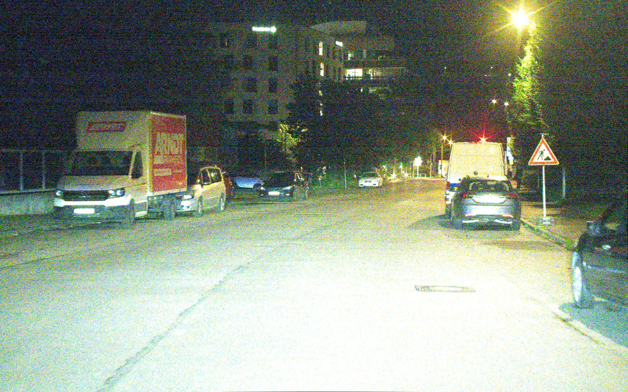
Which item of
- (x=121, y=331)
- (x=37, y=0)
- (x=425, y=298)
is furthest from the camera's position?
(x=37, y=0)

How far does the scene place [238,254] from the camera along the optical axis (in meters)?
20.6

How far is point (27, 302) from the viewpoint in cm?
1331

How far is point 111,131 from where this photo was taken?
101 ft

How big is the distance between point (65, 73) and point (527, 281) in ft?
85.0

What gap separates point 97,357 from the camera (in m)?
9.42

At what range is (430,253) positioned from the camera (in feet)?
69.3

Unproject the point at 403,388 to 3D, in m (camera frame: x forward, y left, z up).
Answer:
(8.19, -0.67, -1.43)

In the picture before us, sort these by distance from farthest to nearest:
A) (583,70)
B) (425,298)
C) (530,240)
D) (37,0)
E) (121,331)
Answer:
1. (37,0)
2. (583,70)
3. (530,240)
4. (425,298)
5. (121,331)

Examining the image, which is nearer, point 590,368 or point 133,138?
point 590,368

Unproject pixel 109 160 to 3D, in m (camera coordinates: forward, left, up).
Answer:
(31.56, 5.69, 0.88)

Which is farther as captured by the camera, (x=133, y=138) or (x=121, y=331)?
(x=133, y=138)

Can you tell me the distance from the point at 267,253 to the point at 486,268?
15.1 ft

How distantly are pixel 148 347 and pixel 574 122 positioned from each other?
101 ft

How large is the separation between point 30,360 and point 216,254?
11254 mm

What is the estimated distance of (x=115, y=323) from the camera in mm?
11493

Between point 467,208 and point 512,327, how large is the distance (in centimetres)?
1908

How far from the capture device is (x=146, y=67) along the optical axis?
38525 millimetres

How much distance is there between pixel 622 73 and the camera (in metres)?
37.6

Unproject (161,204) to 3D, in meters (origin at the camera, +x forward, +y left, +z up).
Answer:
(33.57, 4.50, -0.38)

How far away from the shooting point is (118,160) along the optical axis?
1244 inches

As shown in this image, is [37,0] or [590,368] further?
[37,0]

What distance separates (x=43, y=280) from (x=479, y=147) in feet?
73.4
